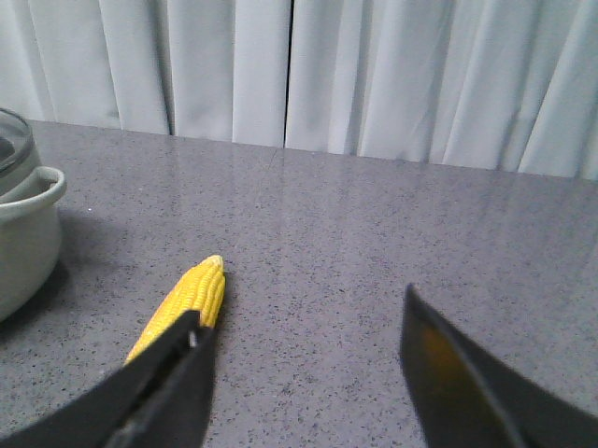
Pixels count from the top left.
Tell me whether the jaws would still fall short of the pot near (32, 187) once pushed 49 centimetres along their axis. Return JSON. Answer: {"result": false}
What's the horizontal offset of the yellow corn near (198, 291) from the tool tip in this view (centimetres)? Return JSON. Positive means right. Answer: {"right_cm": -8.7}
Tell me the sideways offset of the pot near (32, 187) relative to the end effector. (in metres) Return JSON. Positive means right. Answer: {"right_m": -0.220}
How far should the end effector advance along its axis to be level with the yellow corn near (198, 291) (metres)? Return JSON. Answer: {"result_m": 0.242}
